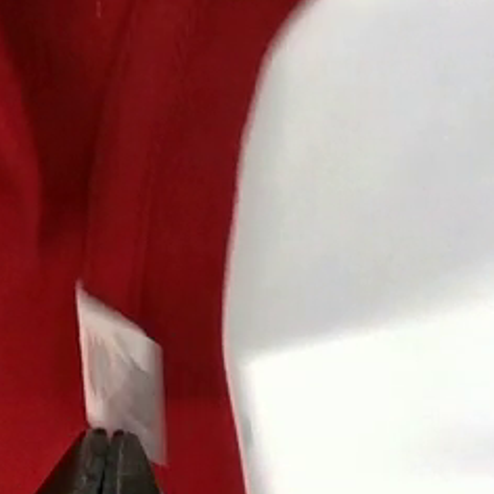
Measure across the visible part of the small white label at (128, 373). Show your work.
Actual span ≈ 1.5 cm
Edge pixels: (82, 378), (161, 371)
Span in the image = √((161 - 82)² + (378 - 371)²) = 79 px
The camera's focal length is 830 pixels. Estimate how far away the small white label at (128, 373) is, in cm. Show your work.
Distance from the camera = focal length × actual span / span in the image = 830 × 1.5 / 79 = 15.8 cm
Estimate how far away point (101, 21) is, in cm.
12.7
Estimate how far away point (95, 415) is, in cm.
15.5
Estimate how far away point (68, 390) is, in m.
0.153
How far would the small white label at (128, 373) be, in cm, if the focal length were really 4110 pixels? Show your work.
Distance from the camera = focal length × actual span / span in the image = 4110 × 1.5 / 79 = 78.0 cm
